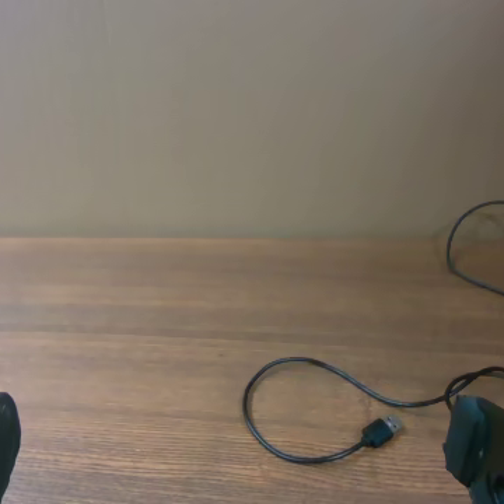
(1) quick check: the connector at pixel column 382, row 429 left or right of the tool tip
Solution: Right
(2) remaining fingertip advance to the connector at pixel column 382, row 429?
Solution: About 16.8 centimetres
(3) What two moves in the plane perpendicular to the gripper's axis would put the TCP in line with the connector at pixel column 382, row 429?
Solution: Right by 10.0 centimetres, down by 17.6 centimetres
